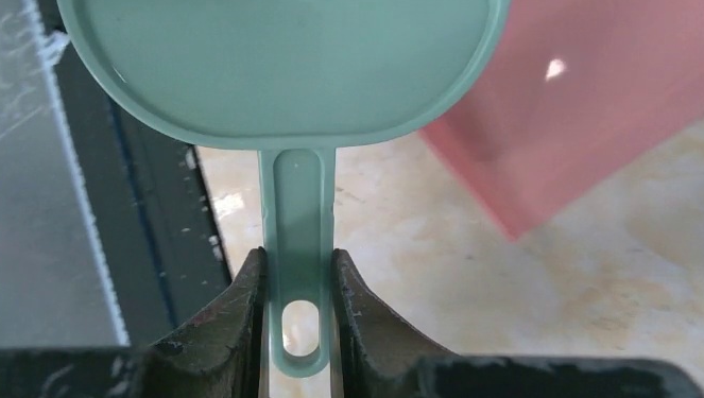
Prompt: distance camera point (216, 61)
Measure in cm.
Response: 12.3 cm or so.

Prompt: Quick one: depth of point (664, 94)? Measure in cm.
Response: 20.1 cm.

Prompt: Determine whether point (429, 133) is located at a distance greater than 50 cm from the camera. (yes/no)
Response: No

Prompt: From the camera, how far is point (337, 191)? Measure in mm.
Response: About 268 mm.

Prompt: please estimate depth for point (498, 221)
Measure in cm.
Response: 23.4 cm or so.

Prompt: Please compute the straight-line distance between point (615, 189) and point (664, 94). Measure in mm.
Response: Just about 43 mm.

